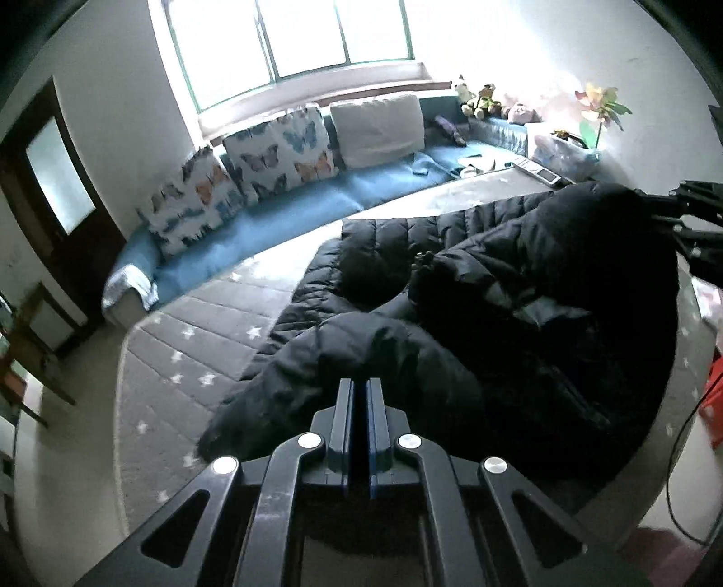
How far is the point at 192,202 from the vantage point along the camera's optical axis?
4.491ft

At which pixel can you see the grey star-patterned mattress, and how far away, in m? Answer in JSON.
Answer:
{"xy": [190, 342], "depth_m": 0.428}

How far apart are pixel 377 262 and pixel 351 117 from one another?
1570mm

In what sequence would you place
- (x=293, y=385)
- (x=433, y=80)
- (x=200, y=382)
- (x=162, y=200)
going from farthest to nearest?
1. (x=433, y=80)
2. (x=162, y=200)
3. (x=200, y=382)
4. (x=293, y=385)

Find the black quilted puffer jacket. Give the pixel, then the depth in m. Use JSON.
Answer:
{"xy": [519, 289], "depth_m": 0.244}

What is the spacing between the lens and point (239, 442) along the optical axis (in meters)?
0.141

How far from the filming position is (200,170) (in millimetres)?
1322

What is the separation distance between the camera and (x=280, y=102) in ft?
5.512

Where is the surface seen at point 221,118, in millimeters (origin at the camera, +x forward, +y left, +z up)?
(1584, 1082, 1482)

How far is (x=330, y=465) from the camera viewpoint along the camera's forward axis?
0.068 metres

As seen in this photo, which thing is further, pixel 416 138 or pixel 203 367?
pixel 416 138

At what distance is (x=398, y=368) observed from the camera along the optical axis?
140mm

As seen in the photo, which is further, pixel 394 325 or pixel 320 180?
pixel 320 180

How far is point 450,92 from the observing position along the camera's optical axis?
161.5cm

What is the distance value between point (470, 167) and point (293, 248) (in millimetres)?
1335

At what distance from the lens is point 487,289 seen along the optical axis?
22.0 cm

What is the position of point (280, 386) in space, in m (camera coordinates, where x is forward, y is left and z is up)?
(0.151, 0.046, -0.044)

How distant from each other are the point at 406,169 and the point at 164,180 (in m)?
1.570

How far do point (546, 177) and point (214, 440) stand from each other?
0.947m
